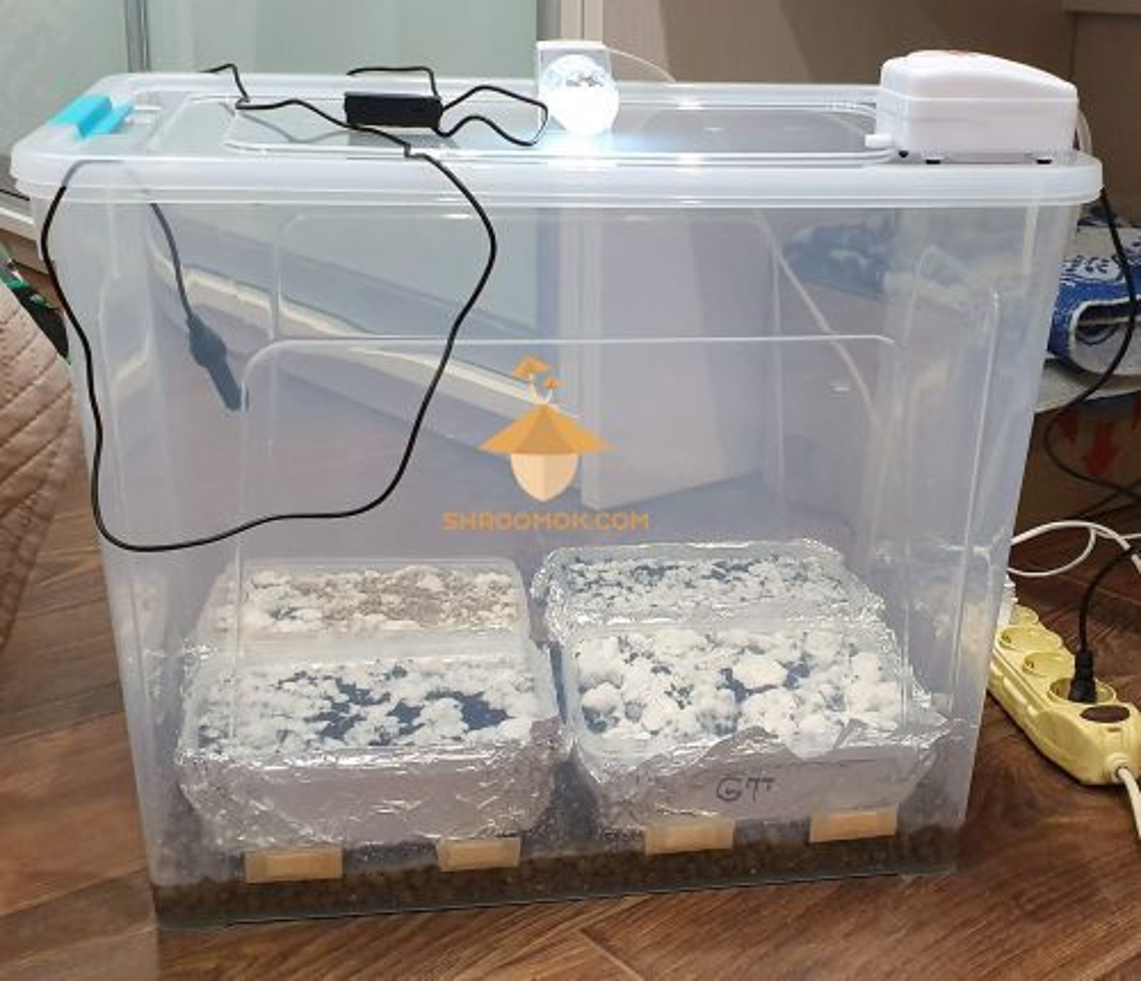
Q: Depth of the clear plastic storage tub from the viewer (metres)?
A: 1.26
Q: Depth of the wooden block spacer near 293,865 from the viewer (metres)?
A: 1.24
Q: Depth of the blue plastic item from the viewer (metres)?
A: 1.22
